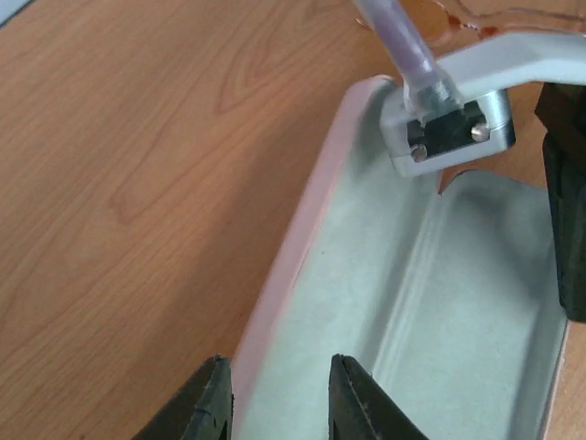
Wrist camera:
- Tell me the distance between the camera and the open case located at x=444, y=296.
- It's about 20.6 centimeters away.
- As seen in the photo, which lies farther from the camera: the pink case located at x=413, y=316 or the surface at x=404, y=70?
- The pink case located at x=413, y=316 is more distant.
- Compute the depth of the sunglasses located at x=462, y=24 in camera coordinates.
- 23.7 centimeters from the camera.
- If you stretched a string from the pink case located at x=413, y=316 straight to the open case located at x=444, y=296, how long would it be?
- About 1.9 centimeters, straight-line.
